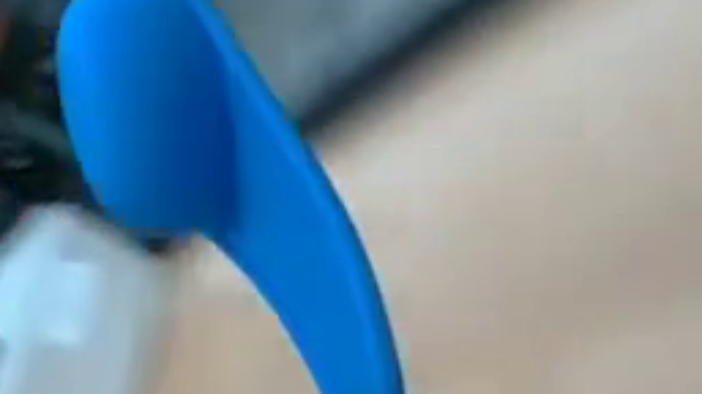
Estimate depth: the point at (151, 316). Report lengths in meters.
The camera sees the point at (151, 316) at a depth of 0.565 meters.
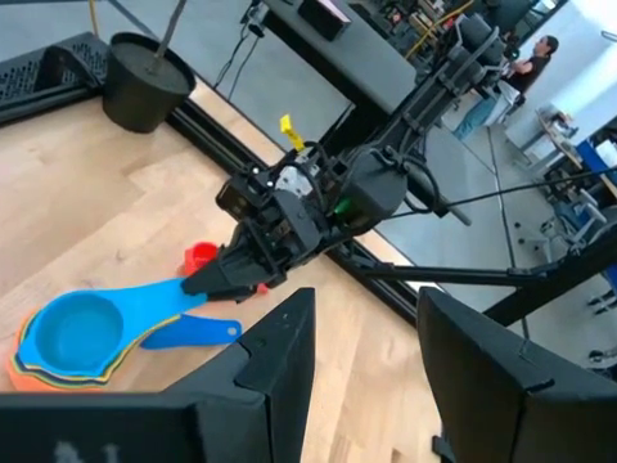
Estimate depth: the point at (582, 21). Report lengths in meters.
The camera sees the point at (582, 21) at a depth of 4.487 meters.
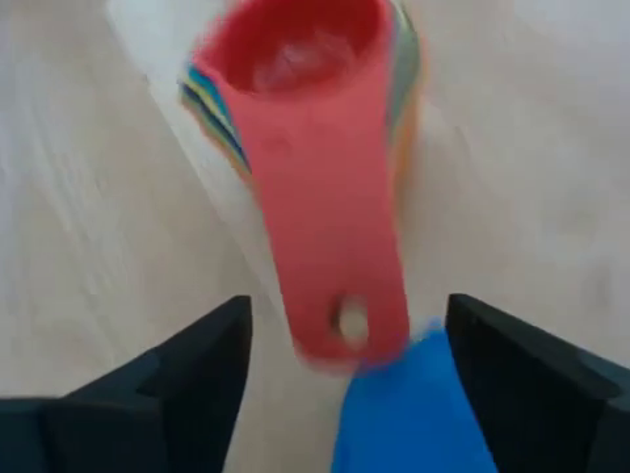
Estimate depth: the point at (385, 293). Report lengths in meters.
The camera sees the point at (385, 293) at a depth of 0.105 meters.
